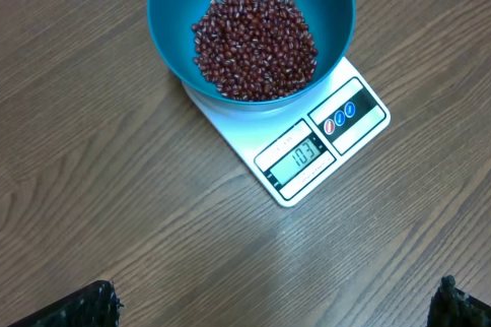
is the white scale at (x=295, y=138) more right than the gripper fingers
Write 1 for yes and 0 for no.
1
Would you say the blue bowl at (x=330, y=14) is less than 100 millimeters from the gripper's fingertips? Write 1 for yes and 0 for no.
0
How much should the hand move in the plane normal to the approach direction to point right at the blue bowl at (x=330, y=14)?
right by 48 millimeters; up by 79 millimeters
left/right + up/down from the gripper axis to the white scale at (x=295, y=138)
right by 17 millimeters; down by 34 millimeters
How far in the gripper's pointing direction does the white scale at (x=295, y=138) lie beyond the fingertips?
251 millimeters
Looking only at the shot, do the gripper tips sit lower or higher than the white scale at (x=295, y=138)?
lower
